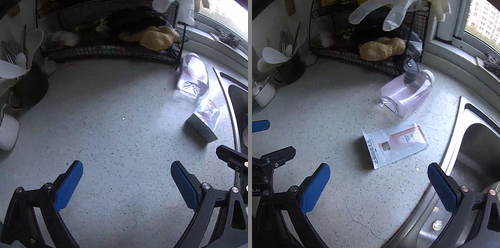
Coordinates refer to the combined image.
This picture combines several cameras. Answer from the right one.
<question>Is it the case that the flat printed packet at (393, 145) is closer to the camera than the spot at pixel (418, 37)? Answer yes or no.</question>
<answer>Yes.</answer>
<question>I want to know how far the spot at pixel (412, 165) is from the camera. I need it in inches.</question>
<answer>Depth: 6.7 in.</answer>
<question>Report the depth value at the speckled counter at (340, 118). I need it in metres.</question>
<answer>Roughly 0.222 m from the viewpoint.</answer>
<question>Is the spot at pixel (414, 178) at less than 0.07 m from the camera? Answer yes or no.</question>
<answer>No.</answer>
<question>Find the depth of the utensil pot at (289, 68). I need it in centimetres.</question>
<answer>The depth is 26.2 cm.</answer>
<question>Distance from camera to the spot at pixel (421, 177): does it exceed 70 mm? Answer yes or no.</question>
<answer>Yes.</answer>
